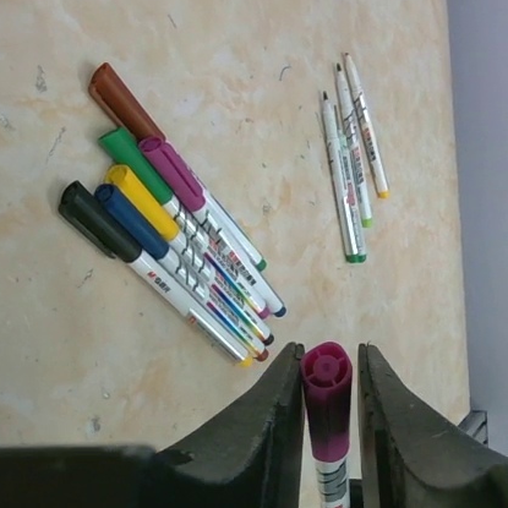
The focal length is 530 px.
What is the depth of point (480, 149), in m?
0.773
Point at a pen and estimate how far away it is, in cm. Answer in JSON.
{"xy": [82, 211], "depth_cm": 21.6}
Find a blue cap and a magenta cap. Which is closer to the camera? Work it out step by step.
Blue cap: pixel (110, 196), depth ≈ 22.8 cm
Magenta cap: pixel (327, 367), depth ≈ 12.3 cm
Comparison: 12.3 < 22.8
Closer to the camera: magenta cap
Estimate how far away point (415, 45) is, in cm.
59.9
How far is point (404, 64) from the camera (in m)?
0.566
